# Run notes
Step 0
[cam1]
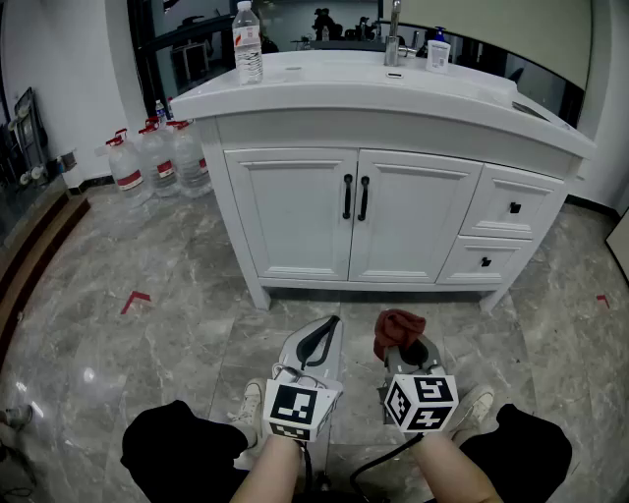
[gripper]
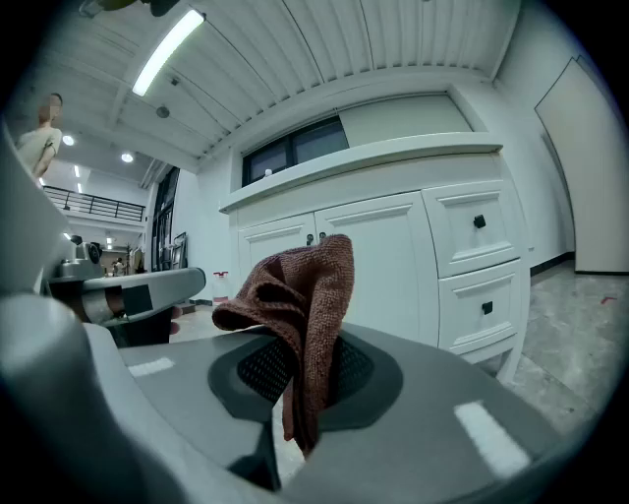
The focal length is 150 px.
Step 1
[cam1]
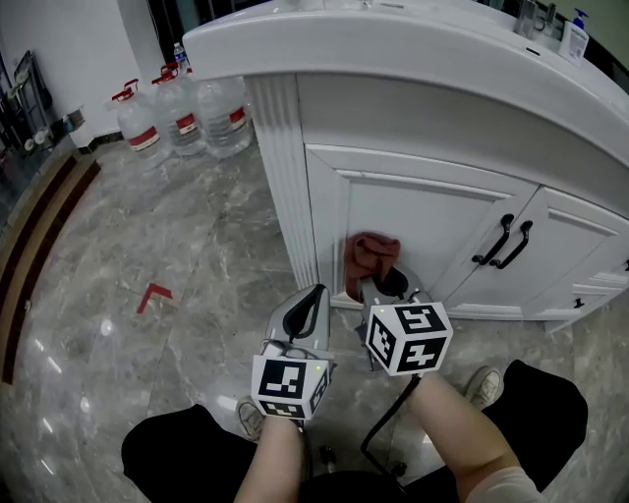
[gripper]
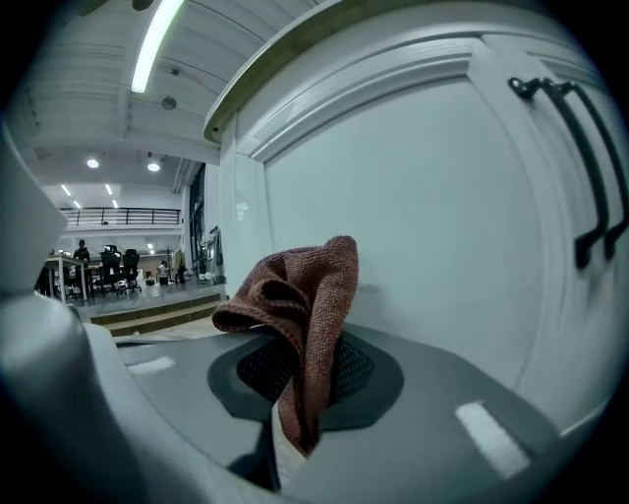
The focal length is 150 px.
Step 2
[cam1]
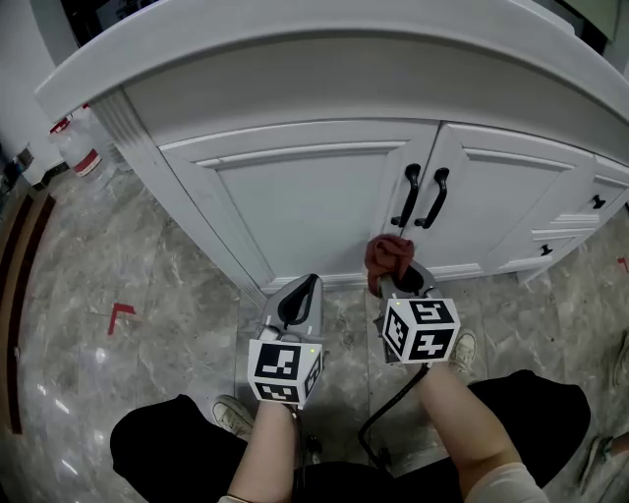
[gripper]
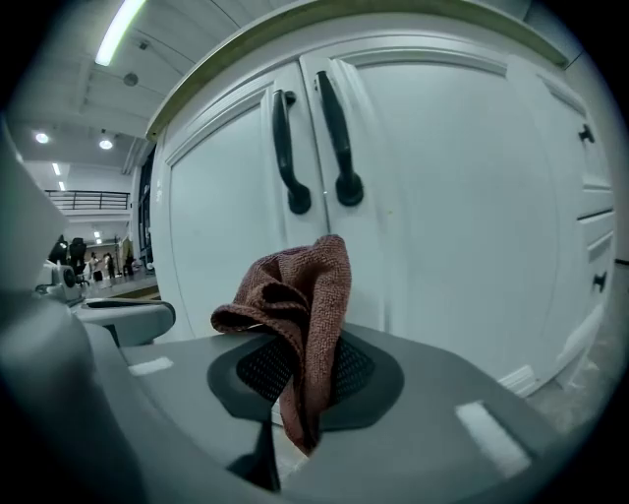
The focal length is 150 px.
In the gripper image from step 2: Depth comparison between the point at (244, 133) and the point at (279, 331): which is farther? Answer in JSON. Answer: {"answer": "point at (244, 133)"}
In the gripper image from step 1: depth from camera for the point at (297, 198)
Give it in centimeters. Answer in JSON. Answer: {"answer_cm": 11.8}
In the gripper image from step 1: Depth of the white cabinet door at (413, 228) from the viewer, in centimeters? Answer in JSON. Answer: {"answer_cm": 7.5}
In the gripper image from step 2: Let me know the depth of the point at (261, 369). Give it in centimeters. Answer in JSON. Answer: {"answer_cm": 6.0}
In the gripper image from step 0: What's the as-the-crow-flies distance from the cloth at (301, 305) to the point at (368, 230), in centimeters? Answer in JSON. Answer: {"answer_cm": 32.9}
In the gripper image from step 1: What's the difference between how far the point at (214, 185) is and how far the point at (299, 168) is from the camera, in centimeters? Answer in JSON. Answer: {"answer_cm": 268.4}
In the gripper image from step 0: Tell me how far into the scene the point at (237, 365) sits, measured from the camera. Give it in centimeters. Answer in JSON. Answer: {"answer_cm": 4.6}
